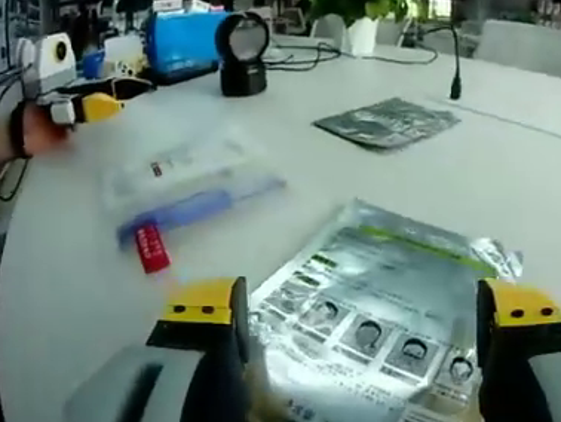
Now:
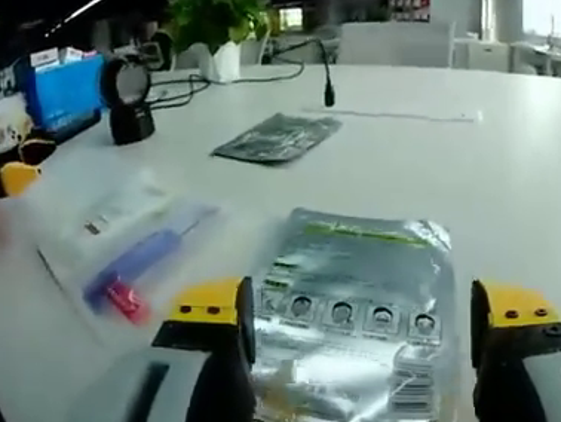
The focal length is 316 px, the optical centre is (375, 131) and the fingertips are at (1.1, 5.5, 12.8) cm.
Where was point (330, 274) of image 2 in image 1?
[370, 283]
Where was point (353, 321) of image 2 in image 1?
[378, 348]
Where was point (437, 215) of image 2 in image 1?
[515, 239]
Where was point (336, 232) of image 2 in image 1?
[394, 236]
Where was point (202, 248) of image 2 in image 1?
[249, 220]
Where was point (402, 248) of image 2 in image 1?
[464, 272]
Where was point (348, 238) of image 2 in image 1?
[406, 246]
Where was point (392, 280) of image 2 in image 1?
[439, 308]
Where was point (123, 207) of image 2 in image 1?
[197, 156]
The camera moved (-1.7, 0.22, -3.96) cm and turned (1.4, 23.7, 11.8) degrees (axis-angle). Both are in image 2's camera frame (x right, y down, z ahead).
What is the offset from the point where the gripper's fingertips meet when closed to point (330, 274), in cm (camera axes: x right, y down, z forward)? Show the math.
Match in image 1: (370, 283)
Lens distortion: too large to triangulate
Estimated depth ≈ 17.0 cm
Right of the camera ≈ -2.6 cm
Down from the camera ≈ 8.3 cm
Offset = (right, down, depth) - fingertips = (-2.6, 8.3, 17.0) - (1.1, 5.5, 12.8) = (-3.7, 2.8, 4.2) cm
Between the fingers? no
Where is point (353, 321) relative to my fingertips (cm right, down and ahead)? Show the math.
Match in image 1: (378, 348)
Lens distortion: too large to triangulate
Estimated depth ≈ 13.6 cm
Right of the camera ≈ -1.1 cm
Down from the camera ≈ 9.4 cm
Offset = (right, down, depth) - fingertips = (-1.1, 9.4, 13.6) - (1.1, 5.5, 12.8) = (-2.2, 3.9, 0.8) cm
Between the fingers? no
